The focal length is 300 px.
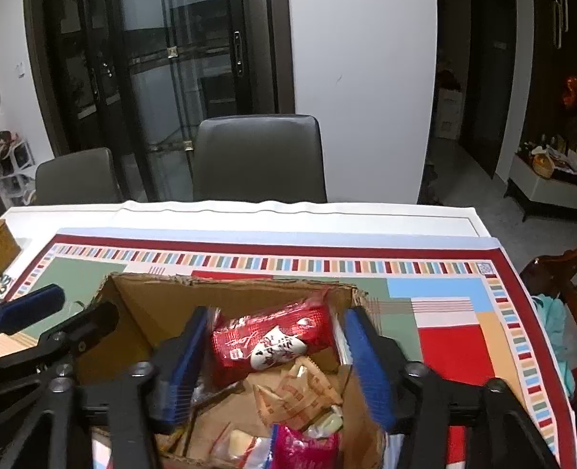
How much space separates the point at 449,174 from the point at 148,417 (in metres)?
2.736

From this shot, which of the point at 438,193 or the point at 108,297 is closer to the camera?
the point at 108,297

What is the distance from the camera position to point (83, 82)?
145.2cm

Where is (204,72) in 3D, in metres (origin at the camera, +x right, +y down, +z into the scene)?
(-0.397, -0.773, 1.220)

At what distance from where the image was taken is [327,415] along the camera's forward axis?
0.830 feet

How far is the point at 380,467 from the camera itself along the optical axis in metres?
0.113

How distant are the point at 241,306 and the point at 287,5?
1.160m

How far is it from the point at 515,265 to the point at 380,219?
1.469m

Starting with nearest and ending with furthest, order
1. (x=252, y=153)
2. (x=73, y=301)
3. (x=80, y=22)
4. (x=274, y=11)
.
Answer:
(x=73, y=301) < (x=252, y=153) < (x=274, y=11) < (x=80, y=22)

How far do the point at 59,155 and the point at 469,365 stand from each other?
2.211m

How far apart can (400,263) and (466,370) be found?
0.687ft

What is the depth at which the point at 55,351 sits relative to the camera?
0.278ft

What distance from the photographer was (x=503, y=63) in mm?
1753

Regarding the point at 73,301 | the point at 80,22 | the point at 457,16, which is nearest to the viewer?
the point at 73,301

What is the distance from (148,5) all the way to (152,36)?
0.579 ft

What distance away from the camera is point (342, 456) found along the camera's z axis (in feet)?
0.730

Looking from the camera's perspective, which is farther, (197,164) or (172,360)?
(197,164)

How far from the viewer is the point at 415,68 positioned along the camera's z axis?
990 millimetres

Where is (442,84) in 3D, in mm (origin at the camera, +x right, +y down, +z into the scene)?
(1754, -1685, 2696)

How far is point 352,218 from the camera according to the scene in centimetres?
55.9

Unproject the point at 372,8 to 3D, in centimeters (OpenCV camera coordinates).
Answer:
(33.5, -87.4, 86.4)

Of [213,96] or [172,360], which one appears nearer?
[172,360]

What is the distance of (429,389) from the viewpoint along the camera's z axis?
72 mm
